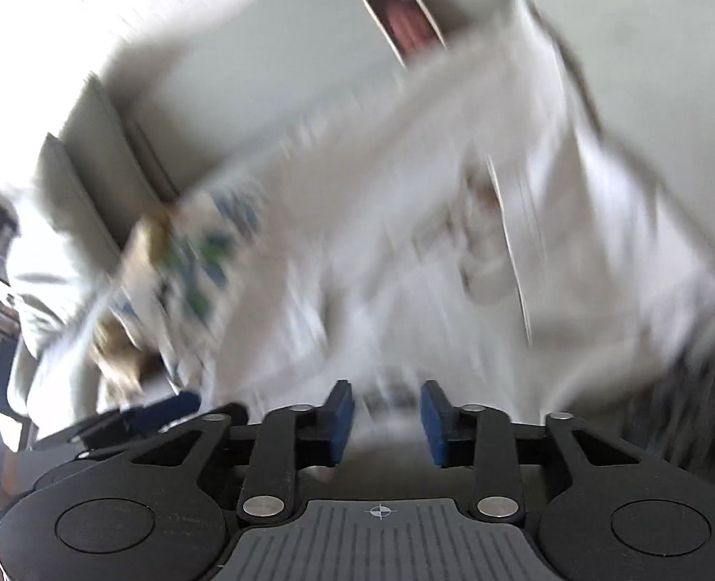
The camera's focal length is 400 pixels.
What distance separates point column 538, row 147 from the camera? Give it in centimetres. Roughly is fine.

Point column 538, row 147 is at a depth of 29 centimetres.

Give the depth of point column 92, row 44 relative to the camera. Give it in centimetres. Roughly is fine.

Relative to the camera, point column 92, row 44 sits at a depth of 73 centimetres.

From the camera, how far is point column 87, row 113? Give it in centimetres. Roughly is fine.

The camera sees point column 87, row 113 at a depth of 78 centimetres.

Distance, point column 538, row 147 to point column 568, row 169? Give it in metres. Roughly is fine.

Measured point to point, point column 538, row 147 and point column 568, row 169 are 0.05 metres apart.

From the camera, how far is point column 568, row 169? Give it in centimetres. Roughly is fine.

The range from the camera to point column 568, row 169 is 25 centimetres.

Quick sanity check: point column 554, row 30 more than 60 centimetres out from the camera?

No.

